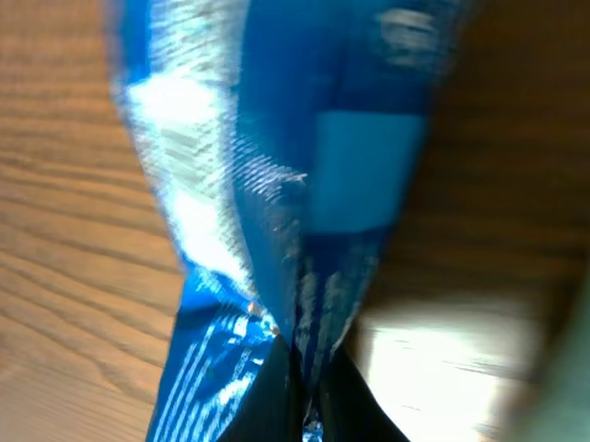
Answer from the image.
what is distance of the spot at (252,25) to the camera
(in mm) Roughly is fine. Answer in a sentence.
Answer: The z-distance from the camera to the spot at (252,25) is 87 mm.
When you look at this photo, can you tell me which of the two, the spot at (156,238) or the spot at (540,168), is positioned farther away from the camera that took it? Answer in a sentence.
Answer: Comparing the spot at (156,238) with the spot at (540,168), the object at greater depth is the spot at (156,238).
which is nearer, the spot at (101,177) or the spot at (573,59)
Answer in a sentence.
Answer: Between the spot at (101,177) and the spot at (573,59), the one that comes first in depth is the spot at (573,59).
